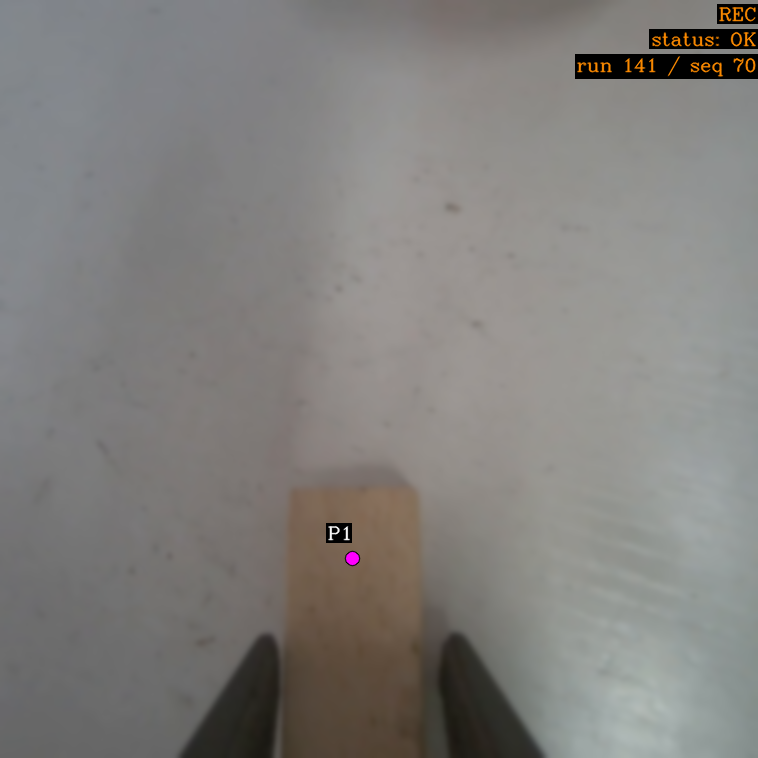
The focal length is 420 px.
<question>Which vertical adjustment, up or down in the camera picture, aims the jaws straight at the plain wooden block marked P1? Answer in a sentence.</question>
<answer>It has to go up to point at the plain wooden block marked P1.</answer>
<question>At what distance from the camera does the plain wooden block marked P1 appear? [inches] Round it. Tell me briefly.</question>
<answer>Roughly 3 inches.</answer>
